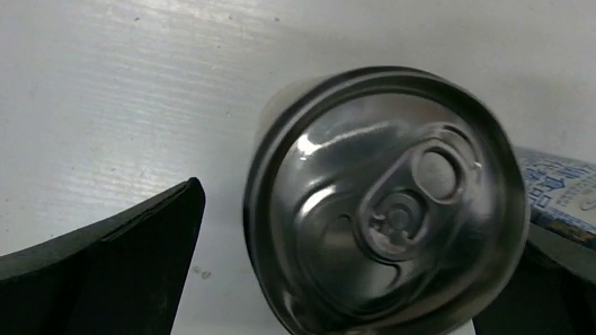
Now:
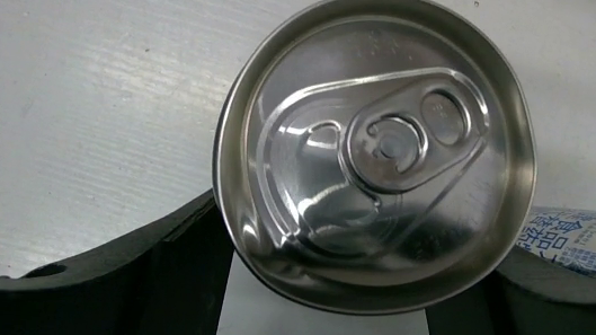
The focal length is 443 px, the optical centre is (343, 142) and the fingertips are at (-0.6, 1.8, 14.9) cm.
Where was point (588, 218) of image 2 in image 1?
[572, 175]
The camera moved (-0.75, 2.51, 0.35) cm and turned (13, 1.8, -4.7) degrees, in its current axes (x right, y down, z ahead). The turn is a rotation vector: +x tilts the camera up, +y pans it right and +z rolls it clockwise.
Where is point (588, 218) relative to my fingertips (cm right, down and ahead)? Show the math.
Match in image 1: (572, 175)
Lens distortion: small
Without the rotation = (572, 175) rotated by (-13, -1.8, 4.7) degrees = (557, 297)
Disparity in y = 297 - 218 = 79 px
Pixels from centre = 297 - 142 = 155 px
Depth = (focal length × move down - pixels from centre × move ahead) / disparity = (443 × 2.51 - 155 × 0.35) / 79 = (1111.93 - 54.25) / 79 = 1057.68 / 79 = 13.4 cm
Right of the camera = (x - centre x) × depth / focal length = (588 - 343) × 13.4 / 443 = 7.4 cm
Down from the camera = (y - centre y) × depth / focal length = (218 - 142) × 13.4 / 443 = 2.3 cm
From the fingertips = (right, down, depth) - fingertips = (7.4, 2.3, 13.4) - (-0.6, 1.8, 14.9) = (8.0, 0.5, -1.5) cm
Is that point where the fingertips would close? no
